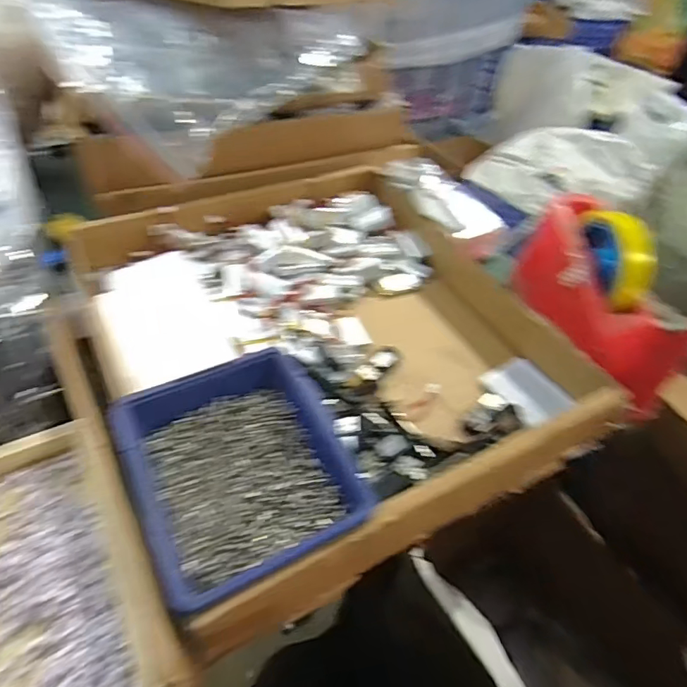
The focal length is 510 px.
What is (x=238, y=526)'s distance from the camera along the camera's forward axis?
319 millimetres

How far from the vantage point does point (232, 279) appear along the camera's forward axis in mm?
496

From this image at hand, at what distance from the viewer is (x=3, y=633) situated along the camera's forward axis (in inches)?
11.23

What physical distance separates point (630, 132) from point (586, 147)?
37.6cm

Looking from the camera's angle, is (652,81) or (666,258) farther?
(652,81)

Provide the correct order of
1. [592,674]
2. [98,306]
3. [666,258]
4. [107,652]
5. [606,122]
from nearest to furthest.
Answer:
1. [107,652]
2. [98,306]
3. [592,674]
4. [666,258]
5. [606,122]

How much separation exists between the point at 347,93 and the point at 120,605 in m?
0.503

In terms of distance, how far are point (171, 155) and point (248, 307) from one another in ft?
0.502

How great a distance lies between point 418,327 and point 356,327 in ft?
0.195

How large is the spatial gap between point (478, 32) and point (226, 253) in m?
1.489

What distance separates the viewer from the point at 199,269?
0.490 meters

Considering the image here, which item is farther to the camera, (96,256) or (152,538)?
(96,256)

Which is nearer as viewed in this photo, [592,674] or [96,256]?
[96,256]

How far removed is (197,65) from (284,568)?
43.8cm

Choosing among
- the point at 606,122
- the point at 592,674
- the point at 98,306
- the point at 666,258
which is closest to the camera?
the point at 98,306

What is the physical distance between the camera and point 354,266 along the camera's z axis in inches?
20.37

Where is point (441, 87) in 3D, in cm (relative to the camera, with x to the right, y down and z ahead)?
(33.6, -88.6, 171.9)

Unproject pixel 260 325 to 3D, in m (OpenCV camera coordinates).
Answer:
(-0.074, -0.016, 0.448)

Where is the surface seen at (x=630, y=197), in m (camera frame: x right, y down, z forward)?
(0.690, -0.352, 1.214)

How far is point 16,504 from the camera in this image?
335 mm

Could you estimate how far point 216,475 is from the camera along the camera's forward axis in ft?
1.111

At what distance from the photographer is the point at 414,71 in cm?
169.1

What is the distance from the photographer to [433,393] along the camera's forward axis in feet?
1.418
